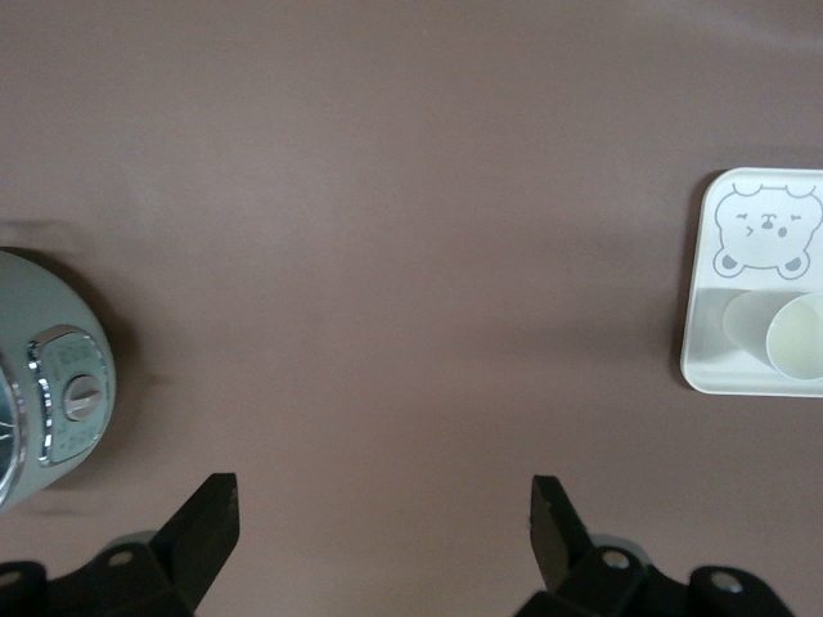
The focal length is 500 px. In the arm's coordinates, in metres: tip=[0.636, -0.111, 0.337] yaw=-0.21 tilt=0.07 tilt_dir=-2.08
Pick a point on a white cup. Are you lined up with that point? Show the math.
White cup: at (778, 327)
Spot straight below the gripper: (412, 323)
Error right in the image ~ 0.306 m
Error up in the image ~ 0.007 m
Image right, in the arm's axes = (cos(yaw), sin(yaw)) = (cos(-0.21), sin(-0.21)) = (0.978, -0.208)
Image up, in the arm's axes = (-sin(yaw), cos(yaw)) = (0.208, 0.978)
Move = error right * image right + error up * image up = 0.306 * (0.978, -0.208) + 0.007 * (0.208, 0.978) = (0.301, -0.057) m
Target = tip + move = (0.636, -0.111) + (0.301, -0.057) = (0.937, -0.168) m
Length of the move = sqrt(0.301**2 + (-0.057)**2) = 0.306 m
Lined up (within 0.02 m)? 0.306 >= 0.02, so no
